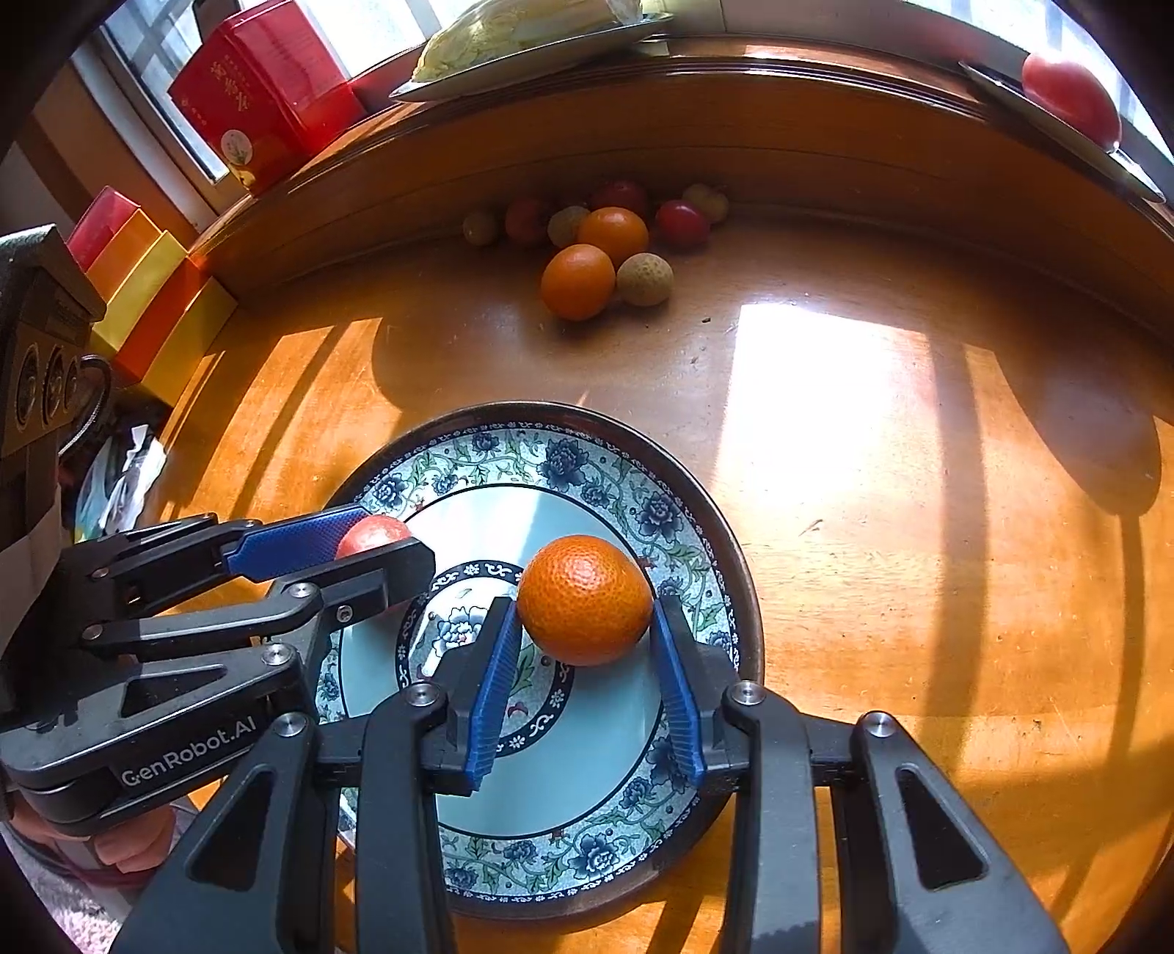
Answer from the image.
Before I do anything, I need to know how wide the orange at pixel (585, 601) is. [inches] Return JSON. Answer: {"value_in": 1.3}
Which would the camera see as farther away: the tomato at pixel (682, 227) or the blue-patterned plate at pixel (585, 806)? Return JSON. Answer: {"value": "tomato"}
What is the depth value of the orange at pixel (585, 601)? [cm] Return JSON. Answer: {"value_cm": 10.5}
